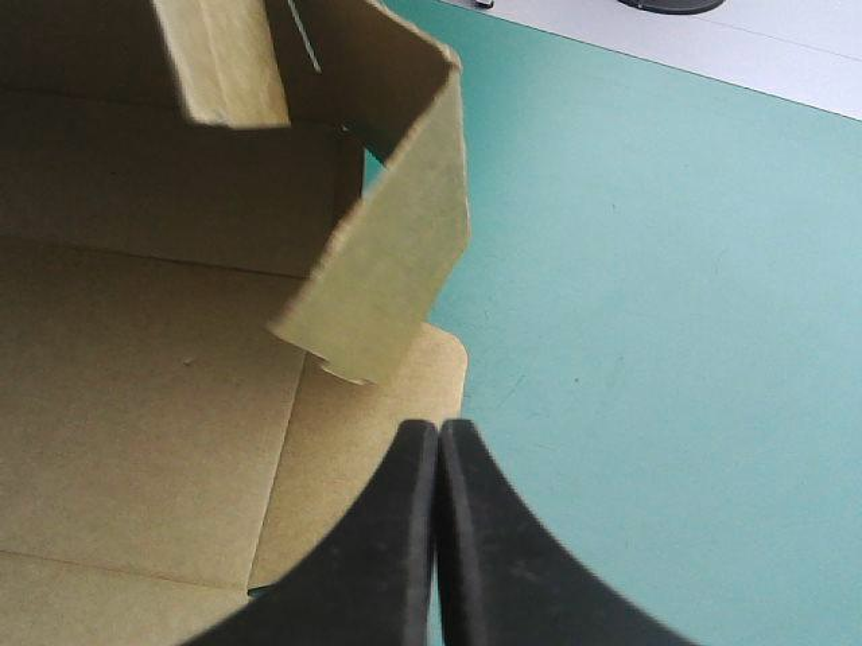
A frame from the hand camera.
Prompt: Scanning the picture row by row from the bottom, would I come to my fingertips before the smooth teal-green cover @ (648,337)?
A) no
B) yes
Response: B)

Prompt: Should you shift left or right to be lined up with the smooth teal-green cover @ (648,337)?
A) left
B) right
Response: B)

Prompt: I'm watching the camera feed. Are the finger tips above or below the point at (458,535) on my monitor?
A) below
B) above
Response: B)

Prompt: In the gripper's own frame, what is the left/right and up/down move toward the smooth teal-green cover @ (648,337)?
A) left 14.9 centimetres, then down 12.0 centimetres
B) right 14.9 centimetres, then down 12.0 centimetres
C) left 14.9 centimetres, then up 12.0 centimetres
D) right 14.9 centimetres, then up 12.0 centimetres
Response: B)

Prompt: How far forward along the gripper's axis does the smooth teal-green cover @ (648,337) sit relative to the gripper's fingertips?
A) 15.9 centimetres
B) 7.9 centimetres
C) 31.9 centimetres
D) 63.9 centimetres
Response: C)

